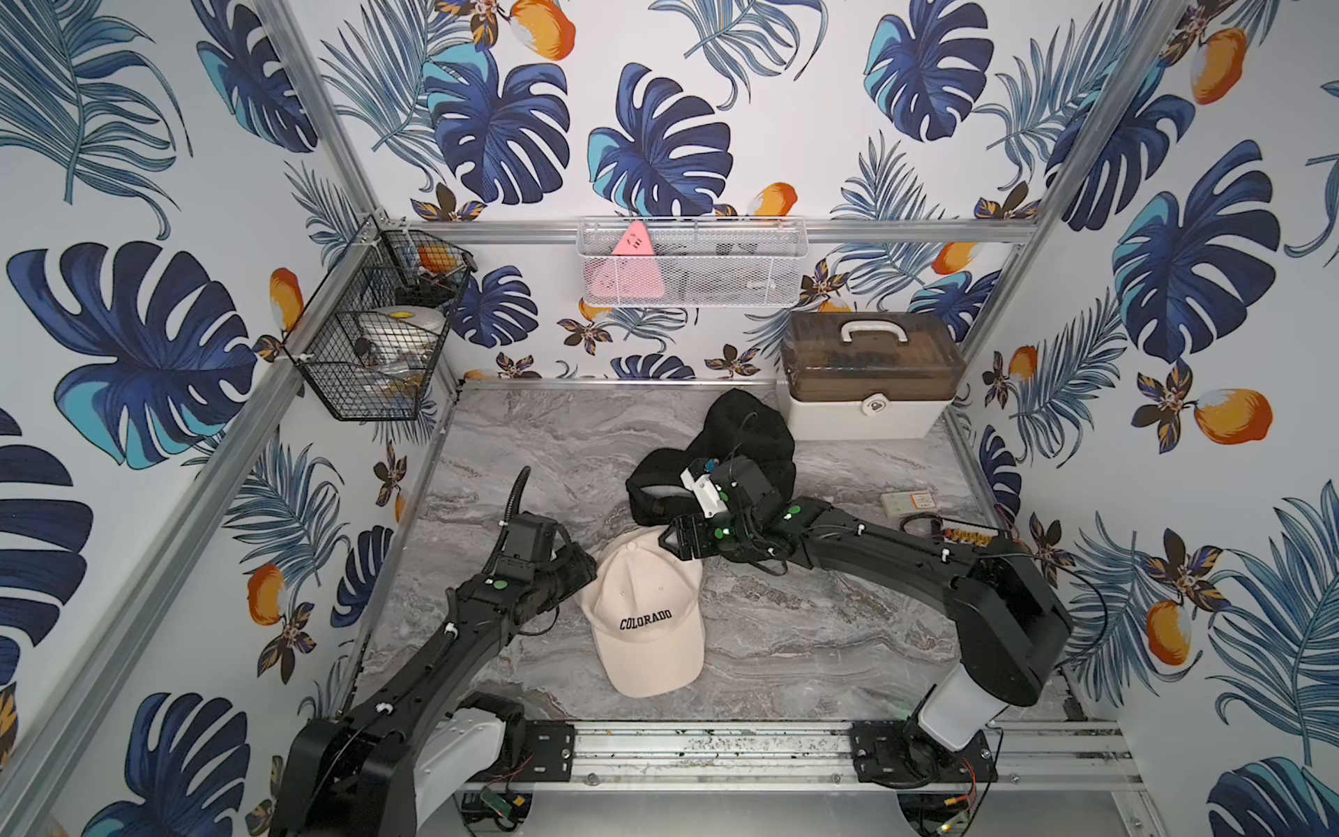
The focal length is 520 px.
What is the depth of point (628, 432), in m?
1.15
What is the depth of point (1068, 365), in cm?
89.1
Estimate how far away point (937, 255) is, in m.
1.01
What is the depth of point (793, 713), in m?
0.80
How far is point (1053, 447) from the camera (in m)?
0.93
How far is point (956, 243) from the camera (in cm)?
98.9
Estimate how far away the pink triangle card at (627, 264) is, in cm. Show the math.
Endpoints: (627, 229), (627, 298)
Actual size ≈ 11.6 cm
Size in pixels = 298 - 229 = 69 px
Depth = focal length · actual size / size in pixels = 520 · 11.6 / 69 = 87.4 cm
